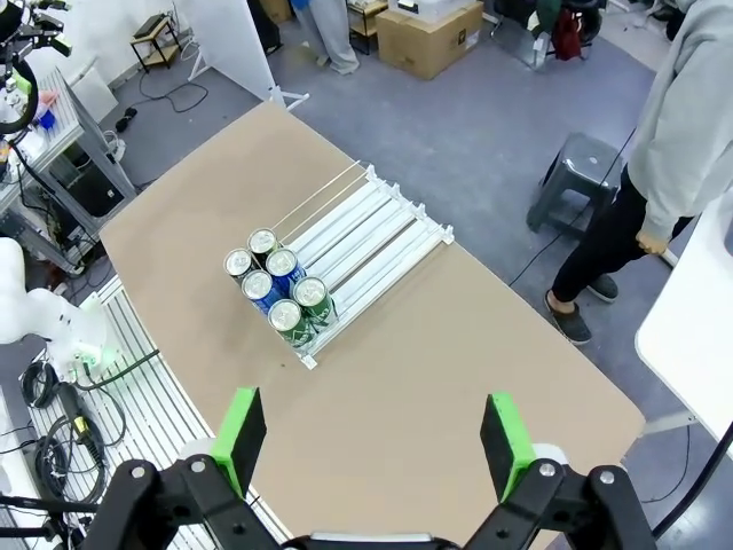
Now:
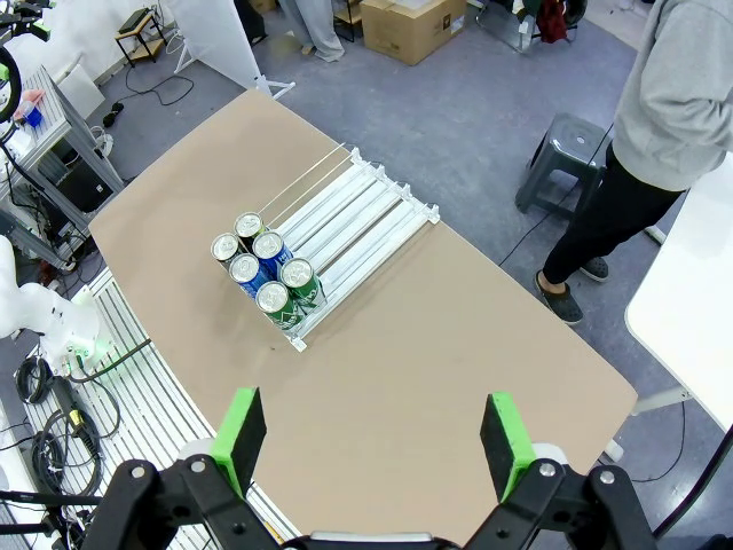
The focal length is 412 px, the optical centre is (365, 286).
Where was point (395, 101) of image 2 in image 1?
[409, 116]
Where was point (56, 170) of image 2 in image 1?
[68, 173]
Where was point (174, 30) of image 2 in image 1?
[189, 37]
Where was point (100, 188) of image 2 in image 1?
[111, 193]
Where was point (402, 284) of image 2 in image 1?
[414, 305]
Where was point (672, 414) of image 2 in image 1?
[677, 435]
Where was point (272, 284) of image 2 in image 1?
[284, 302]
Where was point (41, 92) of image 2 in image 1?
[55, 94]
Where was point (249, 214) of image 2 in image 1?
[262, 230]
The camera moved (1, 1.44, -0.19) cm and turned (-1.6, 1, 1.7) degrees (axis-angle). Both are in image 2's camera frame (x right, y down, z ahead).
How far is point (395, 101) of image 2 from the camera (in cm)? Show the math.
Same point in image 1: (409, 116)
Lens distortion: too large to triangulate
Depth by eye ≈ 211.6 cm
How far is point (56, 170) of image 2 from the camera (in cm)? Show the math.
Same point in image 1: (68, 173)
Lens distortion: too large to triangulate
Depth by eye ≈ 186.3 cm
